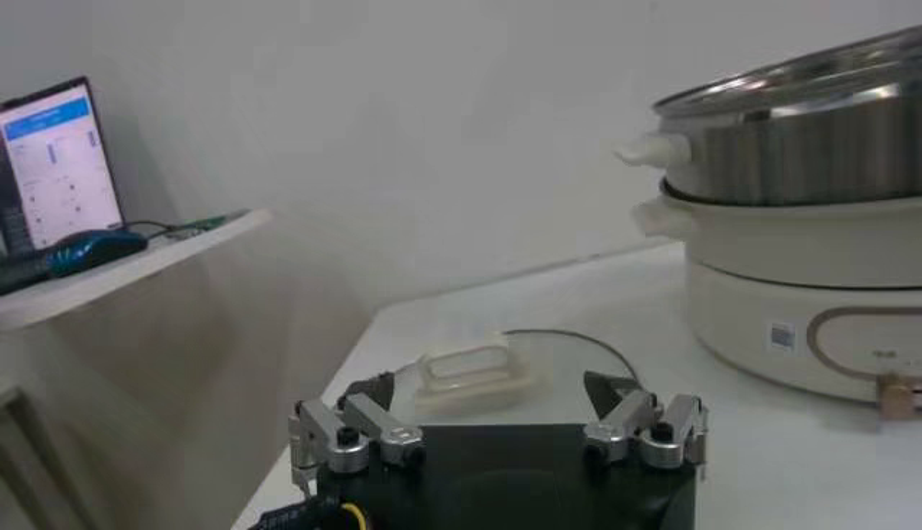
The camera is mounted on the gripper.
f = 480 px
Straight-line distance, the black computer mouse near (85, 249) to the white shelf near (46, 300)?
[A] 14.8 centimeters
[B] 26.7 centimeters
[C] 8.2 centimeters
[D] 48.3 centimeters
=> A
